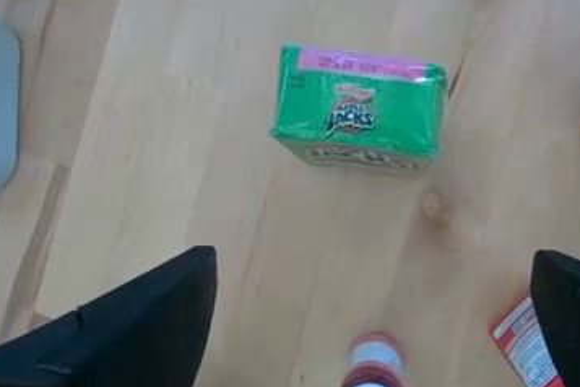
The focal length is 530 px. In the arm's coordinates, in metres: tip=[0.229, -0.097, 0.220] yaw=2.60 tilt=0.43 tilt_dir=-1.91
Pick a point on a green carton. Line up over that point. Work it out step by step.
Green carton: at (359, 111)
Where the gripper would land: (375, 236)
Error right in the image: about -0.005 m
Error up in the image: about 0.055 m
Image right, in the arm's axes = (cos(yaw), sin(yaw)) = (cos(2.60), sin(2.60)) = (-0.857, 0.516)
Image up, in the arm's axes = (-sin(yaw), cos(yaw)) = (-0.516, -0.857)
Move = error right * image right + error up * image up = -0.005 * (-0.857, 0.516) + 0.055 * (-0.516, -0.857) = (-0.024, -0.050) m
Target = tip + move = (0.229, -0.097) + (-0.024, -0.050) = (0.205, -0.147) m
Length of the move = sqrt((-0.024)^2 + (-0.050)^2) = 0.055 m
Lined up already (within 0.02 m)? 0.055 >= 0.02, so no
